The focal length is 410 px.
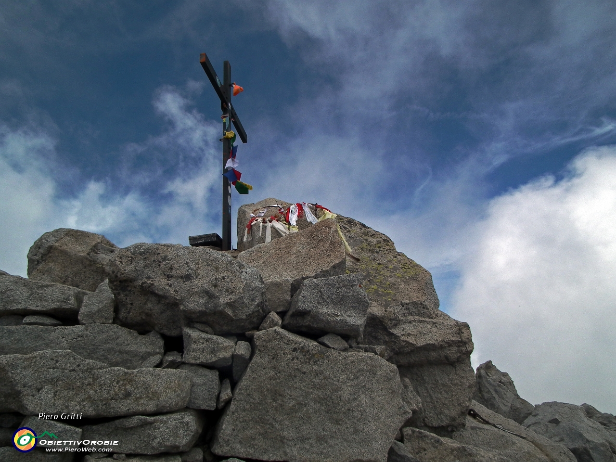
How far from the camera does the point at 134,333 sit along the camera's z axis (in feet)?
15.3

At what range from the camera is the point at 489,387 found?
34.2ft

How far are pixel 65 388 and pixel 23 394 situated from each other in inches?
12.7

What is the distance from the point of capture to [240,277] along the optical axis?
4.89 metres

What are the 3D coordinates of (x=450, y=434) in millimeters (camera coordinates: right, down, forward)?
(1919, 2741, 5508)

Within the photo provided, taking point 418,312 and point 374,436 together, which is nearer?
point 374,436

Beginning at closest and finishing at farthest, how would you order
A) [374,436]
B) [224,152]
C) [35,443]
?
[35,443], [374,436], [224,152]

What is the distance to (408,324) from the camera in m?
5.86

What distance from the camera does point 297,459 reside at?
414cm

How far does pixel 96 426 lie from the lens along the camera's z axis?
3807mm

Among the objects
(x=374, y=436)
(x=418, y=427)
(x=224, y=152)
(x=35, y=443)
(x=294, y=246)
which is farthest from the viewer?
(x=224, y=152)

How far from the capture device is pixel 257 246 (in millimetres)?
7211

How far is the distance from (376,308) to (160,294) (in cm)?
302

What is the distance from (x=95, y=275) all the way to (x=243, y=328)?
8.22 feet

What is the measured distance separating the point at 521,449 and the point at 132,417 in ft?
16.1

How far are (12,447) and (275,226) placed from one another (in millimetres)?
6283

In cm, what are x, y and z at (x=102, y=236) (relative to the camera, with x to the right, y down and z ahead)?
(-327, 9, 652)

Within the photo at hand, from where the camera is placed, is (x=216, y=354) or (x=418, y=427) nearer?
(x=216, y=354)

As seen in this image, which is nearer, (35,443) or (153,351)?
(35,443)

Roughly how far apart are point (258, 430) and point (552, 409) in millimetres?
8303

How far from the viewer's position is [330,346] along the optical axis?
4797mm

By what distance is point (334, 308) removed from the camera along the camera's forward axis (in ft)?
16.2

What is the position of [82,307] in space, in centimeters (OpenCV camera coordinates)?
(-253, 86, 459)
